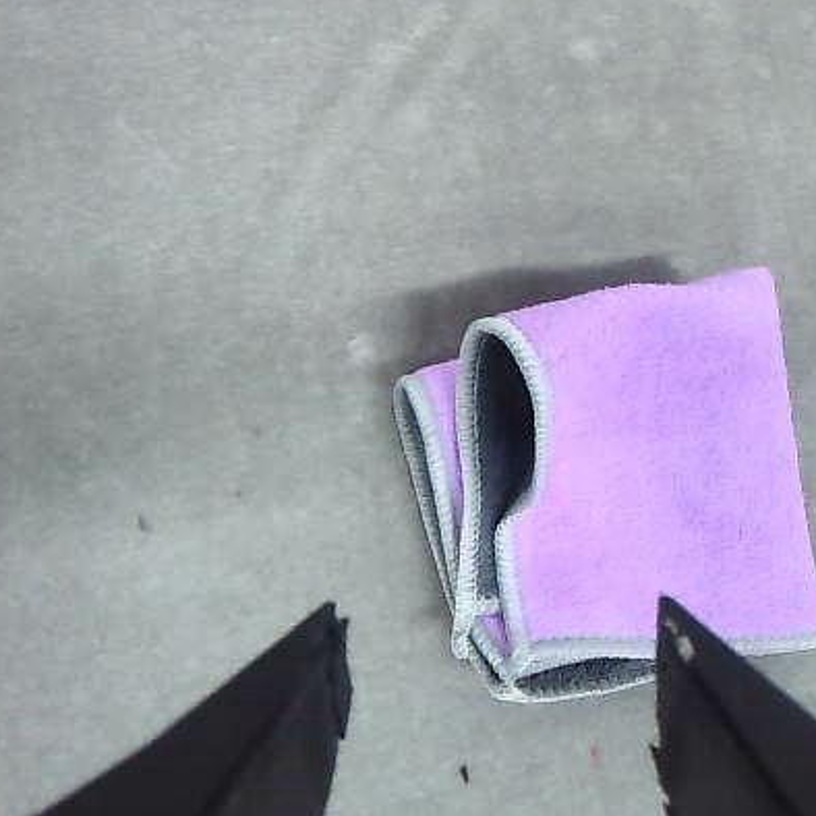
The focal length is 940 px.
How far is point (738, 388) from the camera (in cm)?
31.2
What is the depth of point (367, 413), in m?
0.31
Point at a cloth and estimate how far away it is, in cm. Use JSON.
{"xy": [603, 460], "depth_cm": 30.9}
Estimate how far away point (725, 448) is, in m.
0.33
